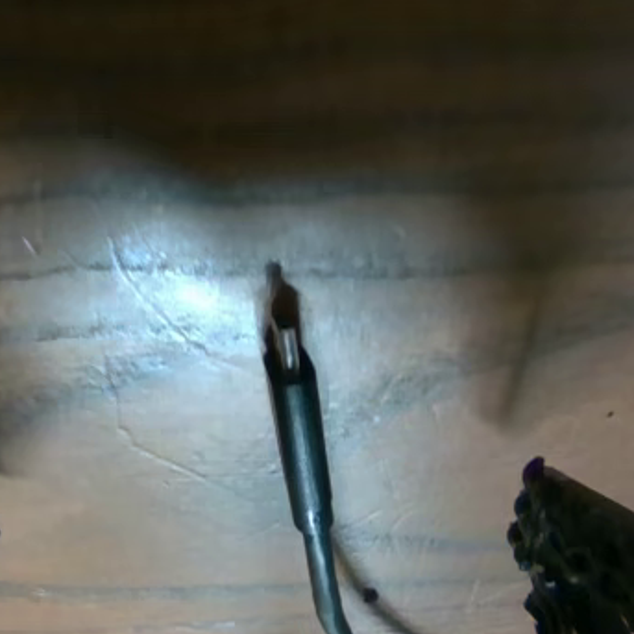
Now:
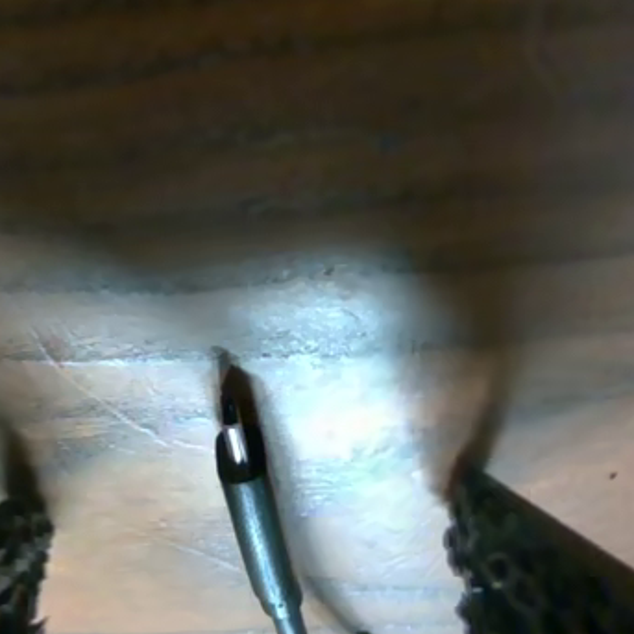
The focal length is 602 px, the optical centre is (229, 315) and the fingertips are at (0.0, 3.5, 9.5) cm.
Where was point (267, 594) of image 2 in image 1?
[304, 505]
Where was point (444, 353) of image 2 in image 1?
[474, 279]
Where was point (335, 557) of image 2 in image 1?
[352, 500]
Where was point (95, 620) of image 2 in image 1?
[113, 569]
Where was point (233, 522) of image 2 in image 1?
[280, 428]
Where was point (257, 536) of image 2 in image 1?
[301, 438]
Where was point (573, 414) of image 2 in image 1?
[580, 347]
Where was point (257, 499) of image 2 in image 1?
[303, 406]
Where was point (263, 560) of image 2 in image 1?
[305, 466]
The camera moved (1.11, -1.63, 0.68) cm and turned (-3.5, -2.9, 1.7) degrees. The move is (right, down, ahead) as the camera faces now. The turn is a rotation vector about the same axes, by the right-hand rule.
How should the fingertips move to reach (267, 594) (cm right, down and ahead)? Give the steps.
Match in image 1: (304, 505)
Lens distortion: small
With the camera's turn undone = (304, 505) rotated by (3.5, 2.9, -1.7) degrees = (339, 464)
Parallax in y = 464 - 594 = -130 px
Pixels from centre = 464 - 315 = 149 px
Depth = (focal length · move down - pixels from centre · move ahead) / parallax = (602 · (-1.63) - 149 · 0.68) / (-130) = (-981.26 - 101.32) / (-130) = -1082.58 / (-130) = 8.3 cm
Right of the camera = (x - centre x) · depth / focal length = (267 - 229) · 8.3 / 602 = 0.5 cm
Down from the camera = (y - centre y) · depth / focal length = (594 - 315) · 8.3 / 602 = 3.8 cm
From the fingertips = (right, down, depth) - fingertips = (0.5, 3.8, 8.3) - (0.0, 3.5, 9.5) = (0.5, 0.3, -1.2) cm
Is that point where the fingertips would close? yes
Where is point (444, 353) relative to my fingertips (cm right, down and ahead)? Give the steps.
Match in image 1: (474, 279)
Lens distortion: small
With the camera's turn undone = (474, 279) rotated by (3.5, 2.9, -1.7) degrees = (510, 233)
Parallax in y = 233 - 353 = -120 px
Pixels from centre = 233 - 315 = -82 px
Depth = (focal length · move down - pixels from centre · move ahead) / parallax = (602 · (-1.63) - (-82) · 0.68) / (-120) = (-981.26 - (-55.76)) / (-120) = -925.5 / (-120) = 7.7 cm
Right of the camera = (x - centre x) · depth / focal length = (444 - 229) · 7.7 / 602 = 2.8 cm
Down from the camera = (y - centre y) · depth / focal length = (353 - 315) · 7.7 / 602 = 0.5 cm
From the fingertips = (right, down, depth) - fingertips = (2.8, 0.5, 7.7) - (0.0, 3.5, 9.5) = (2.8, -3.0, -1.8) cm
Is that point where the fingertips would close? no
